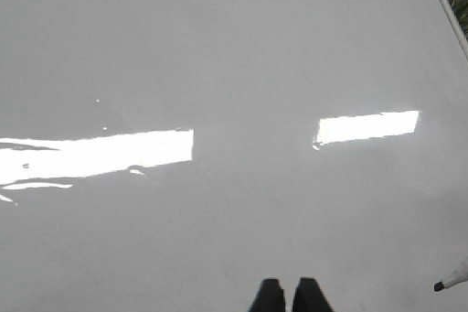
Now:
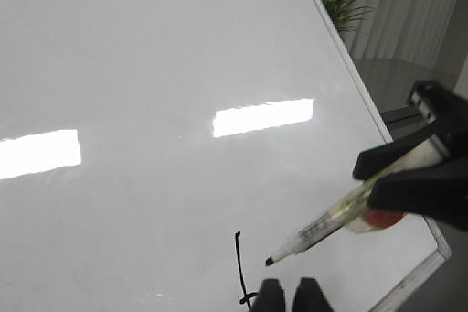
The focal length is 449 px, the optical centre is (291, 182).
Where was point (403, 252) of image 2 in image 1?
out of view
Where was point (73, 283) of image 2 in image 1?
[218, 275]
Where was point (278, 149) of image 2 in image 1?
[405, 162]
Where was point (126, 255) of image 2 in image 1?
[263, 255]
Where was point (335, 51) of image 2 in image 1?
[466, 64]
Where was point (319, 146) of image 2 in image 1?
[446, 162]
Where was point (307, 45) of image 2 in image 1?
[438, 57]
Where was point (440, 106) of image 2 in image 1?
out of view
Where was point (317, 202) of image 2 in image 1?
[443, 221]
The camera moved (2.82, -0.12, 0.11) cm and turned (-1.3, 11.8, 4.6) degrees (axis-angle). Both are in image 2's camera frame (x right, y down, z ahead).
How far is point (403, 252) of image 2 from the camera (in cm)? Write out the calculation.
Same point in image 1: out of view, so can't triangulate
Estimated depth ≈ 52.3 cm
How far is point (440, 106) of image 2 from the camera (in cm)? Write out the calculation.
Same point in image 1: out of view, so can't triangulate
Estimated depth ≈ 32.1 cm
